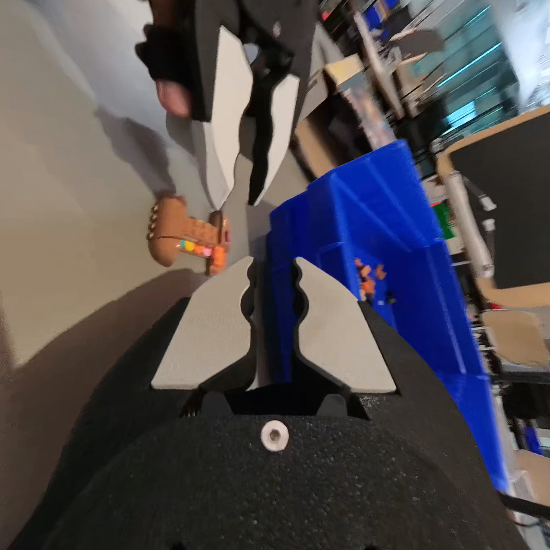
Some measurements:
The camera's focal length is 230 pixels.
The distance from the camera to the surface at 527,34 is 423.5 centimetres.
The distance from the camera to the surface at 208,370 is 6.7 centimetres.
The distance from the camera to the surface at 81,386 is 12.8 centimetres.
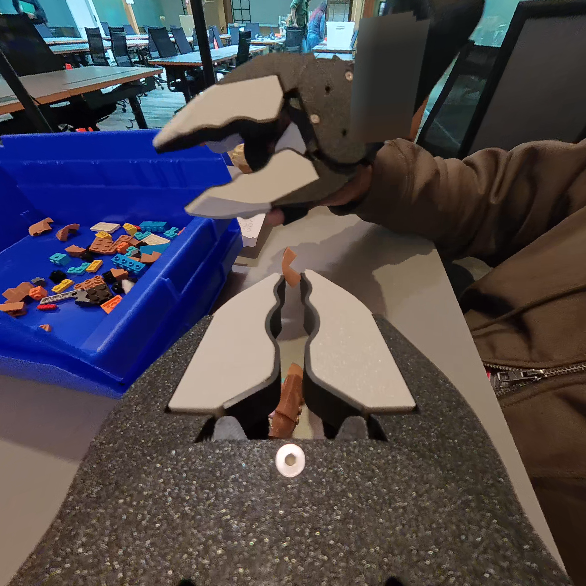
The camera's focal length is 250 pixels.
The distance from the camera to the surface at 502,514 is 4.6 centimetres.
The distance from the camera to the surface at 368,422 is 6.2 centimetres.
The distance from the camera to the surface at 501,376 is 23.6 centimetres.
